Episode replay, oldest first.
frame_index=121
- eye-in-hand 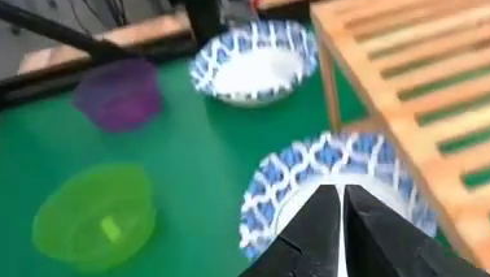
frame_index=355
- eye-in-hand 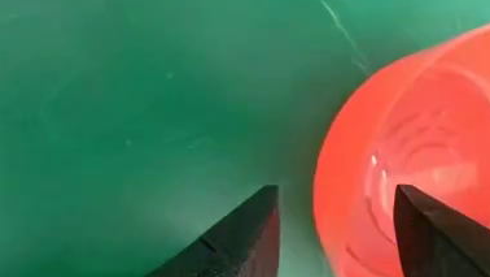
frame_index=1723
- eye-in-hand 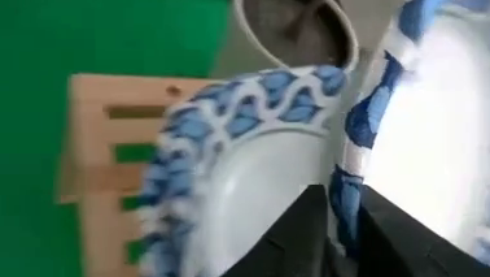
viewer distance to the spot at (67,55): 453 millimeters.
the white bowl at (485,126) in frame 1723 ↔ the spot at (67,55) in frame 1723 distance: 414 millimeters.
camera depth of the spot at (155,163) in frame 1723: 187 millimeters.
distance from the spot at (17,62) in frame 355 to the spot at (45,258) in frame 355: 59 millimeters.
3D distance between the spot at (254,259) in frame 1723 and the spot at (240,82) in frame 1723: 162 millimeters.
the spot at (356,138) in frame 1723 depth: 89 millimeters.
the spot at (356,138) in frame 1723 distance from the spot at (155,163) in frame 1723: 116 millimeters.
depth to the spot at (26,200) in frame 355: 135 millimeters.
